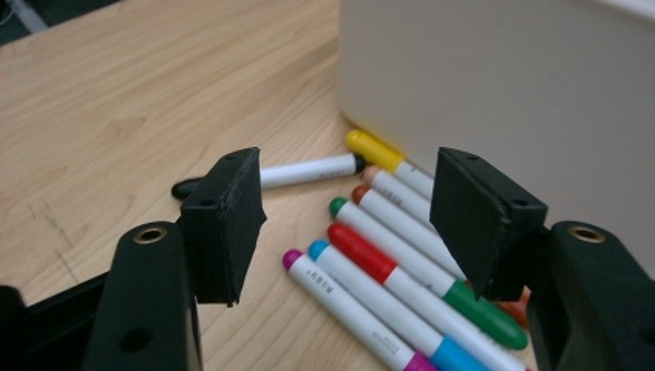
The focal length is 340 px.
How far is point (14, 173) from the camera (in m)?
0.243
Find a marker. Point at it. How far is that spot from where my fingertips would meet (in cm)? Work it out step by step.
Where the fingertips would meet: at (342, 170), depth ≈ 10.8 cm
Marker: at (369, 330), depth ≈ 17.8 cm
Forward = object depth − fingertip depth = 17.8 − 10.8 = 7.0 cm
Right of the fingertips ≈ 1.8 cm
Down from the fingertips ≈ 8.1 cm
Distance = √(forward² + right² + down²) = √(7.0² + 1.8² + 8.1²) = 10.9 cm
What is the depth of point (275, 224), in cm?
22.5
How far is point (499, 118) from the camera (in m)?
0.167
